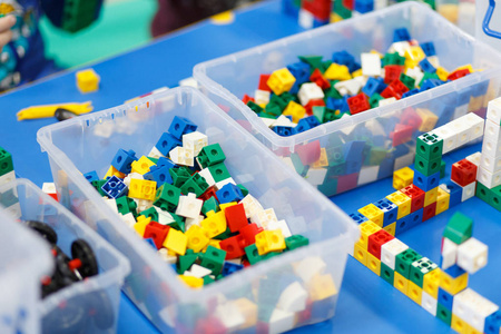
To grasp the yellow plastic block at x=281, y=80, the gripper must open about 20 millimetres.
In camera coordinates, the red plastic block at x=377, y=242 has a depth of 805 millimetres.
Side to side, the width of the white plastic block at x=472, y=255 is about 20 millimetres.
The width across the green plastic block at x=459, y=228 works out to 19 millimetres.
